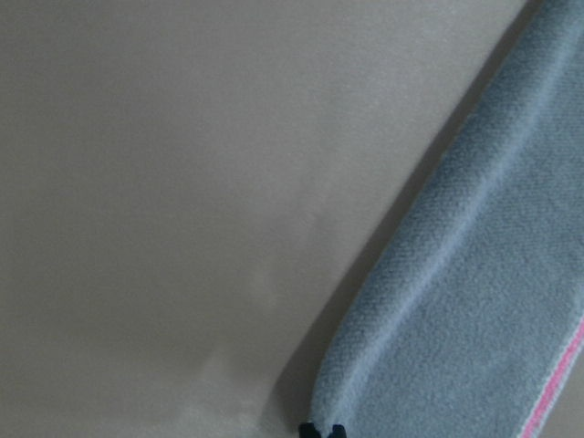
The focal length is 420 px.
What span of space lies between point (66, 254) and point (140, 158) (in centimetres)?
3.8

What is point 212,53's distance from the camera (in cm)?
14.2

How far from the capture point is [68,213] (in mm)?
133

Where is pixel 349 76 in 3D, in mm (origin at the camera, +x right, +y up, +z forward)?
(22, 54, 159)

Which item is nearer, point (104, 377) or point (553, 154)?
point (104, 377)

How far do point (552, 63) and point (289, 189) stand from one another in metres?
0.129

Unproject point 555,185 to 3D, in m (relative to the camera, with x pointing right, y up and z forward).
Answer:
(0.118, 0.016, 0.190)

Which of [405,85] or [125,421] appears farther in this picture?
[405,85]

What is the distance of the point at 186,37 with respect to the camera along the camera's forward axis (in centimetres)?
13.9

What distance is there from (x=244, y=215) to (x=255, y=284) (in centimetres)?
2.6

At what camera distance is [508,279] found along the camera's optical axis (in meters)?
0.184

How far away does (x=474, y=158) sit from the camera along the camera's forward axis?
174 mm

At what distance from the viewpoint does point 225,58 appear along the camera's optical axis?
0.144 meters

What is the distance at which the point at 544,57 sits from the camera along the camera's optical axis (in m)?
0.180

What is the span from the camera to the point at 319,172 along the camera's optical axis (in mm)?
159

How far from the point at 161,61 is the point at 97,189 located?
46 millimetres

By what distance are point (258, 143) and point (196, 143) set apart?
22 millimetres

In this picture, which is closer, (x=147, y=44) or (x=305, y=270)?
(x=147, y=44)

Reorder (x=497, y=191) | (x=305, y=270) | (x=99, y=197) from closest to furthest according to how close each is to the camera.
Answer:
(x=99, y=197)
(x=305, y=270)
(x=497, y=191)

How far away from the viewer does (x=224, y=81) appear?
0.145 meters

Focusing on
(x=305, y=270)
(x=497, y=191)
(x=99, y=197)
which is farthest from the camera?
(x=497, y=191)

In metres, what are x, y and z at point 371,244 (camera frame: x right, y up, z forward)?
(0.032, -0.009, 0.168)

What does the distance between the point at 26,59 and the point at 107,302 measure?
0.078 meters
